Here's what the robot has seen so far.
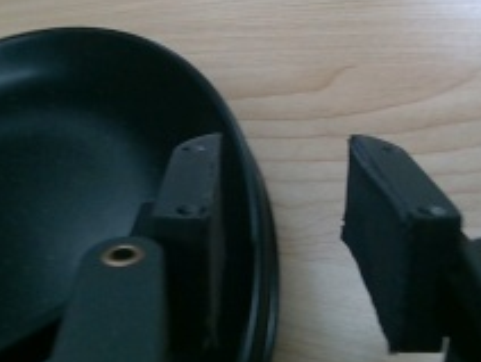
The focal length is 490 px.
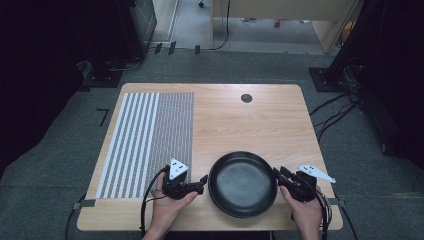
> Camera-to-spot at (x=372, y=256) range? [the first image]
Depth: 0.091 m.
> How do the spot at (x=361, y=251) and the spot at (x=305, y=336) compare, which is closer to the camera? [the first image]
The spot at (x=361, y=251) is in front.
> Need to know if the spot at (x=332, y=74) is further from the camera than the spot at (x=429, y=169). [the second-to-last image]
yes
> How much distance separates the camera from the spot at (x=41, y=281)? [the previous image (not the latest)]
Estimated at 0.170 m.
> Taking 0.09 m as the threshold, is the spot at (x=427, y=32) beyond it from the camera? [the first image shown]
yes
